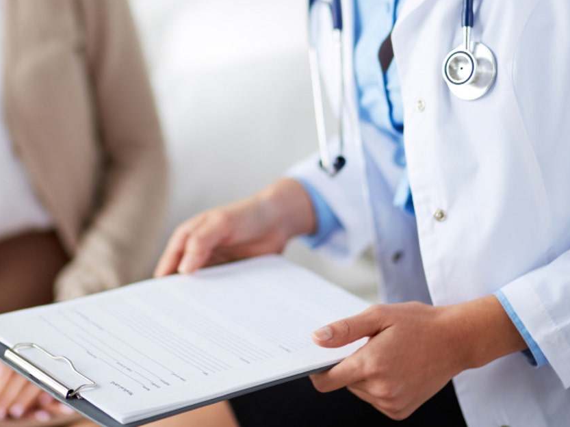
From the image, the width of the stethoscope chest piece at <470, 71> is estimated at 4 centimetres.
The segment joining the metal clipboard clip at <46, 375> and the clipboard at <73, 393> has a length of 3 centimetres.
The stethoscope chest piece at <470, 71> has a depth from the camera of 88 centimetres.
The estimated depth of the metal clipboard clip at <46, 375> from the camera is 83 centimetres.
